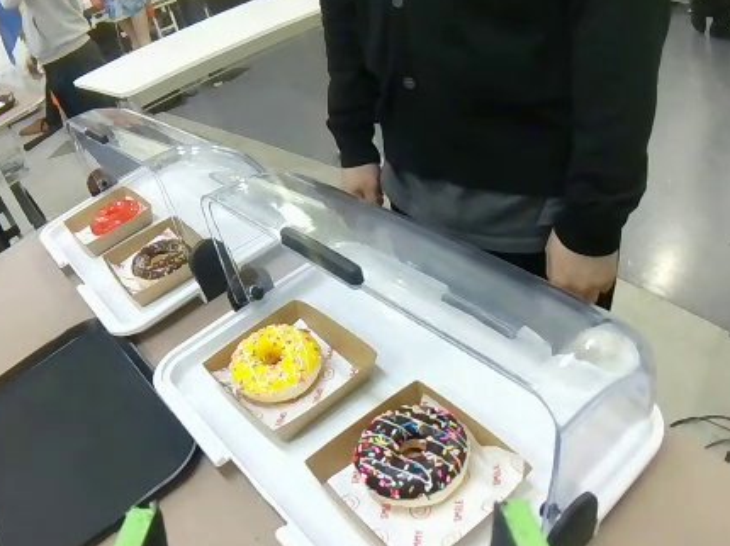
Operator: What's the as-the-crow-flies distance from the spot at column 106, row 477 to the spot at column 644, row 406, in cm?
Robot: ~50.8 cm
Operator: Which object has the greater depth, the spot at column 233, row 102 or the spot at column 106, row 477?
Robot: the spot at column 233, row 102
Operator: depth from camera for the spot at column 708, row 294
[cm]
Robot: ~171.0 cm
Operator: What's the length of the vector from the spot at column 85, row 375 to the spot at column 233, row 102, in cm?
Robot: ~350.9 cm
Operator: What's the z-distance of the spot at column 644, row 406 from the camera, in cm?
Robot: ~42.1 cm
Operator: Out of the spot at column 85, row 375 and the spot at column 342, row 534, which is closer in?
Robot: the spot at column 342, row 534
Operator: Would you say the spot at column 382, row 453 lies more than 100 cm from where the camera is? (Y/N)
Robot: N
